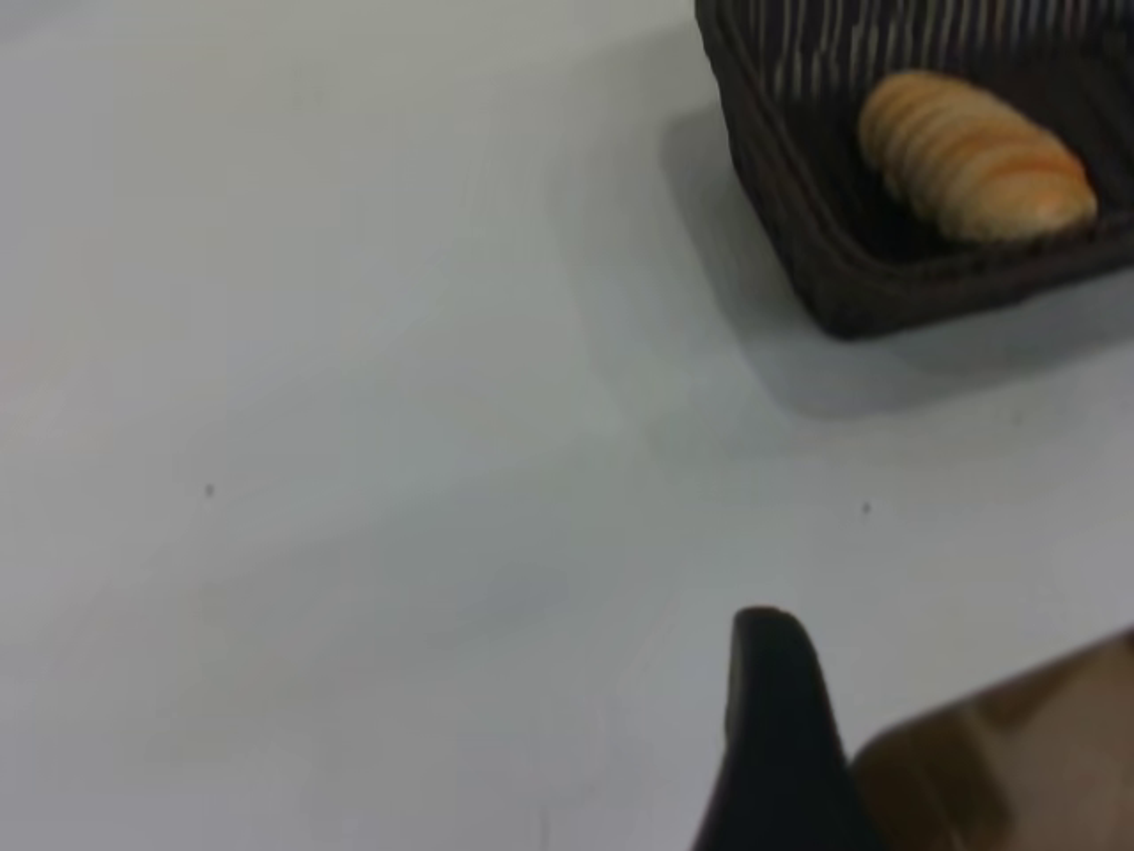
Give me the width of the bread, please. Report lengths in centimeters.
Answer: 6.4 cm
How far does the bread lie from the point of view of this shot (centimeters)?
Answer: 46.5 cm
